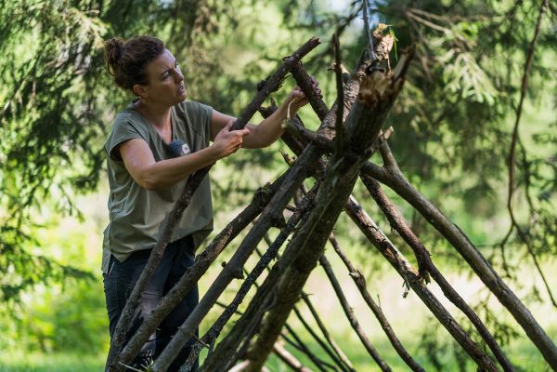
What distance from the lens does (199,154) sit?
5484 mm

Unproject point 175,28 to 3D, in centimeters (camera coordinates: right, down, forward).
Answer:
(-72, -111, 1134)

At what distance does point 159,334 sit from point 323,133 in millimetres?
1451

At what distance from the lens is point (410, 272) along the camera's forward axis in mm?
5883

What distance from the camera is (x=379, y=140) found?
4.45m

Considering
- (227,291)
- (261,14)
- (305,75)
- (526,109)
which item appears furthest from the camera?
(526,109)

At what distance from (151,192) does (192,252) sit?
0.53 metres

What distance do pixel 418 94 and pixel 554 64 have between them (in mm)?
7363

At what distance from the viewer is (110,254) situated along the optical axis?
20.9 feet

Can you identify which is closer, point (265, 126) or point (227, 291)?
point (265, 126)

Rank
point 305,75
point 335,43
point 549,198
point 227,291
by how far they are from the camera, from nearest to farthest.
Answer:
point 335,43, point 305,75, point 227,291, point 549,198

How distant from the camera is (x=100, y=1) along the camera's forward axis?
962 cm

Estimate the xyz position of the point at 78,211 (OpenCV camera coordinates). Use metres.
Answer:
(-1.28, 0.16, 10.27)

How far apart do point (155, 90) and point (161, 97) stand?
1.3 inches

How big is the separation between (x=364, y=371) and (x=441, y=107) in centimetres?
332

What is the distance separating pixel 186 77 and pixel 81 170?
107 centimetres

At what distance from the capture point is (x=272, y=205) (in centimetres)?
487

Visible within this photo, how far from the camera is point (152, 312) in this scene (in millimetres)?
5445

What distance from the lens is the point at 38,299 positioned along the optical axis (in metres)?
17.3

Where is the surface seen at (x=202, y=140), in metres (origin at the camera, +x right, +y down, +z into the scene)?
(-0.31, -0.19, 6.64)

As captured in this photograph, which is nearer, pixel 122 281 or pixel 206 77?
pixel 122 281

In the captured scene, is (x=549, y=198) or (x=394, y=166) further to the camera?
(x=549, y=198)

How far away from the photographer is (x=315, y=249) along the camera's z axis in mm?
4508
